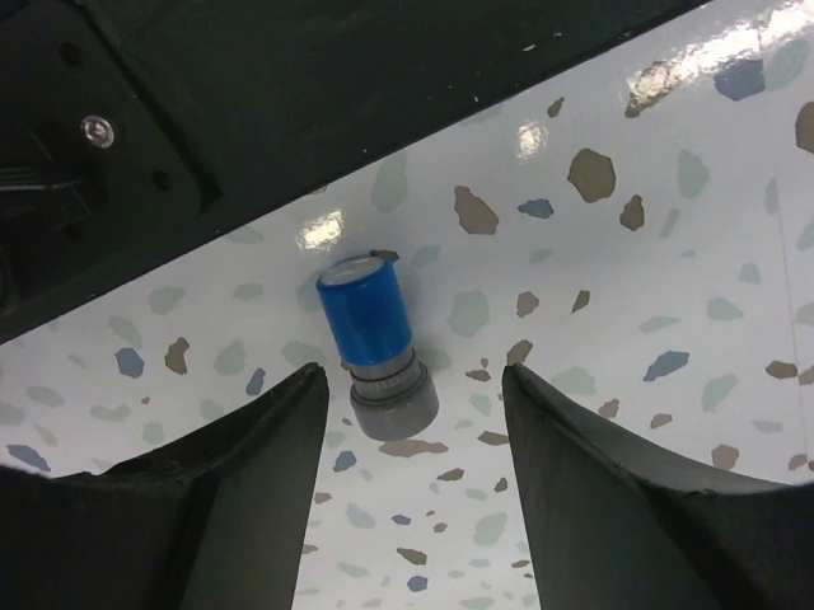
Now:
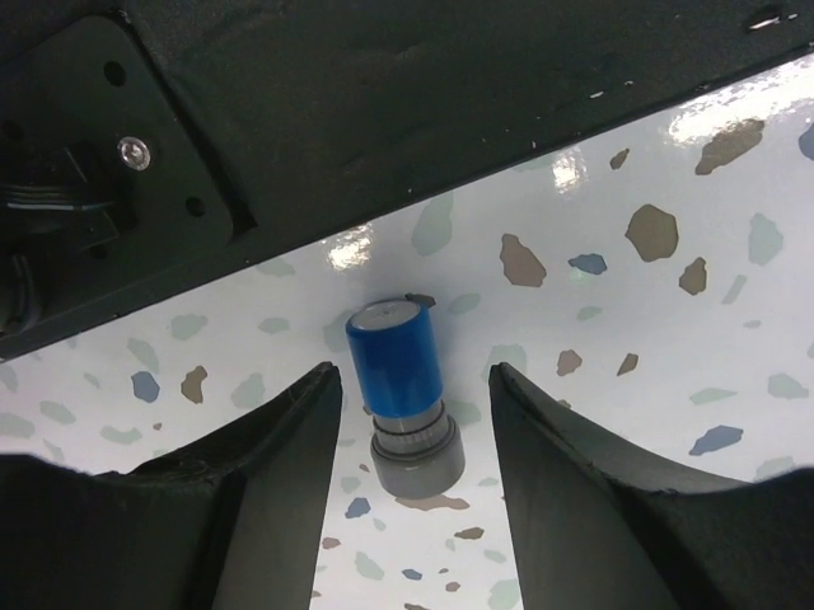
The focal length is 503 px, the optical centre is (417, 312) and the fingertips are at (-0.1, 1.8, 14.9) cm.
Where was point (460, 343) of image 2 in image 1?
[425, 294]
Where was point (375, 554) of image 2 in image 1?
[365, 504]
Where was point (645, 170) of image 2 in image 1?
[580, 117]
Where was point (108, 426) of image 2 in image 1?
[97, 405]
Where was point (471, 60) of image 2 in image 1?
[410, 22]
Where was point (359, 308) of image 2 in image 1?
[327, 267]
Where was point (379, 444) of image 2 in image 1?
[357, 393]
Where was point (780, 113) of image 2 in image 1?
[694, 55]
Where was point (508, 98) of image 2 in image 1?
[448, 56]
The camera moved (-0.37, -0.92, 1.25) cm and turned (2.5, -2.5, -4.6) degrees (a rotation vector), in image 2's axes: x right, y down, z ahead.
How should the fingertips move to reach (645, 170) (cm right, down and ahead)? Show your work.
In image 1: (580, 117)
Lens distortion: small
With the camera's turn undone = (580, 117) rotated by (-2.5, 2.5, 4.6) degrees = (616, 153)
Parallax in x = 616 - 645 = -29 px
Pixels from centre = 616 - 417 = 199 px
Depth = (focal length · move right - pixels from centre · move ahead) / parallax = (503 · (-0.37) - 199 · 1.25) / (-29) = (-186.11 - 248.75) / (-29) = -434.86 / (-29) = 15.0 cm
Right of the camera = (x - centre x) · depth / focal length = (645 - 417) · 15.0 / 503 = 6.8 cm
Down from the camera = (y - centre y) · depth / focal length = (170 - 312) · 15.0 / 503 = -4.2 cm
Offset = (right, down, depth) - fingertips = (6.8, -4.2, 15.0) - (-0.1, 1.8, 14.9) = (6.9, -6.0, 0.1) cm
Between the fingers? no
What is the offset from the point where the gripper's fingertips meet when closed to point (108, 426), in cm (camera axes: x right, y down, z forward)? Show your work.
In image 1: (97, 405)
Lens distortion: small
With the camera's turn undone = (97, 405) rotated by (-2.5, 2.5, 4.6) degrees = (118, 400)
Parallax in y = 400 - 426 = -26 px
Pixels from centre = 400 - 312 = 88 px
Depth = (focal length · move down - pixels from centre · move ahead) / parallax = (503 · (-0.92) - 88 · 1.25) / (-26) = (-462.76 - 110) / (-26) = -572.76 / (-26) = 22.0 cm
Right of the camera ≈ -13.7 cm
Down from the camera ≈ 5.1 cm
Offset = (right, down, depth) - fingertips = (-13.7, 5.1, 22.0) - (-0.1, 1.8, 14.9) = (-13.6, 3.3, 7.1) cm
Between the fingers? no
